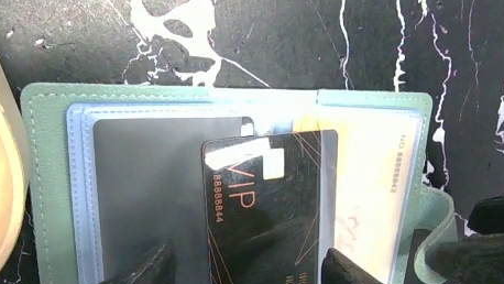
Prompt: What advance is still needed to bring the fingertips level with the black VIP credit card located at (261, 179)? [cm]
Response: ~2.6 cm

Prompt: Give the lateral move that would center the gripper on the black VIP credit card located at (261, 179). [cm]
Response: 0.5 cm to the right

